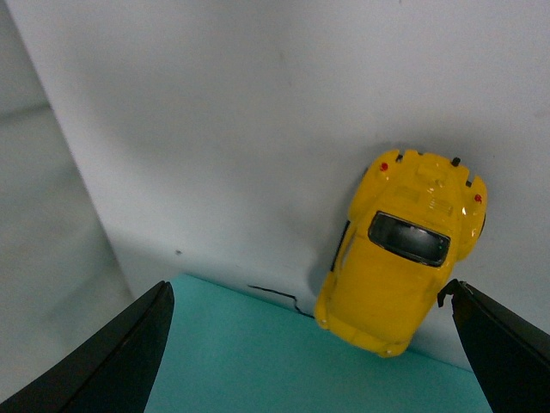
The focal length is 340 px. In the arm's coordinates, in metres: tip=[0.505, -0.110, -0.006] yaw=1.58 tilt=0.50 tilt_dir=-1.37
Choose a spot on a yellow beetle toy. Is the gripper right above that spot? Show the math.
Yellow beetle toy: at (404, 254)
Going straight down, the gripper lands at: (343, 222)
Gap right in the picture ≈ 0.024 m
Gap up in the picture ≈ 0.002 m
Picture right, in the arm's axes = (cos(yaw), sin(yaw)) = (cos(1.58), sin(1.58)) = (-0.009, 1.000)
Picture up, in the arm's axes = (-sin(yaw), cos(yaw)) = (-1.000, -0.009)
Move = gap right * picture right + gap up * picture up = 0.024 * (-0.009, 1.000) + 0.002 * (-1.000, -0.009) = (-0.002, 0.024) m
New position = tip + move = (0.505, -0.110) + (-0.002, 0.024) = (0.503, -0.086) m
Distance to move = sqrt((-0.002)^2 + 0.024^2) = 0.024 m
Lined up (within 0.02 m)? 0.024 >= 0.02, so no
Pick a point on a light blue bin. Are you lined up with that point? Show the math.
Light blue bin: at (284, 361)
Going straight down, the gripper lands at: (343, 222)
Gap right in the picture ≈ -0.014 m
Gap up in the picture ≈ -0.087 m
Picture right, in the arm's axes = (cos(yaw), sin(yaw)) = (cos(1.58), sin(1.58)) = (-0.009, 1.000)
Picture up, in the arm's axes = (-sin(yaw), cos(yaw)) = (-1.000, -0.009)
Move = gap right * picture right + gap up * picture up = -0.014 * (-0.009, 1.000) + (-0.087) * (-1.000, -0.009) = (0.087, -0.013) m
New position = tip + move = (0.505, -0.110) + (0.087, -0.013) = (0.592, -0.123) m
Distance to move = sqrt(0.087^2 + (-0.013)^2) = 0.088 m
Lined up (within 0.02 m)? 0.088 >= 0.02, so no
